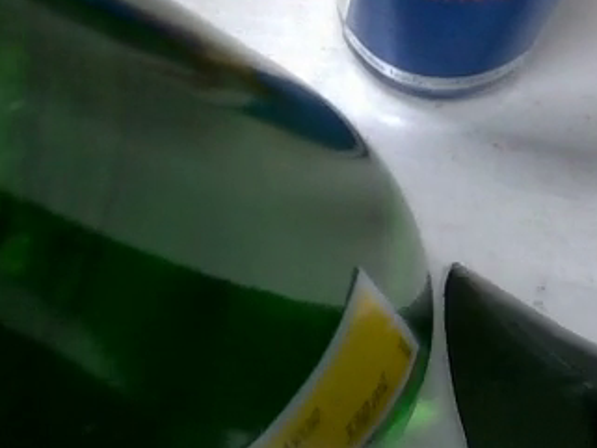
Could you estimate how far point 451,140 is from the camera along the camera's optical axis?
180 millimetres

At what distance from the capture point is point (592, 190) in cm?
17.4

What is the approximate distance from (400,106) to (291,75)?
2.9 centimetres

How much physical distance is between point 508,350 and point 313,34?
0.11m

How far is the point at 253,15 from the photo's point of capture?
193mm

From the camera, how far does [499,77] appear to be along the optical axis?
0.571 ft

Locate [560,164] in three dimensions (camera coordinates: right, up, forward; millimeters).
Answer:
(63, 14, 176)

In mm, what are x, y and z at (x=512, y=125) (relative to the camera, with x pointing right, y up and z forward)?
(52, 24, 180)

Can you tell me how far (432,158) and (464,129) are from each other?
0.01m

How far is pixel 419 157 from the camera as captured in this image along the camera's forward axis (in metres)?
0.18

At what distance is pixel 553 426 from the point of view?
0.306ft

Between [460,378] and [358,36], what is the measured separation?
3.15 inches

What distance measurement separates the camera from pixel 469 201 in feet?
0.58

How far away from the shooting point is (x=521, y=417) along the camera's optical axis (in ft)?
0.34

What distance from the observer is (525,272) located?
172 mm

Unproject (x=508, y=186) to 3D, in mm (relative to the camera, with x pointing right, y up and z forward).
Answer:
(50, 9, 177)
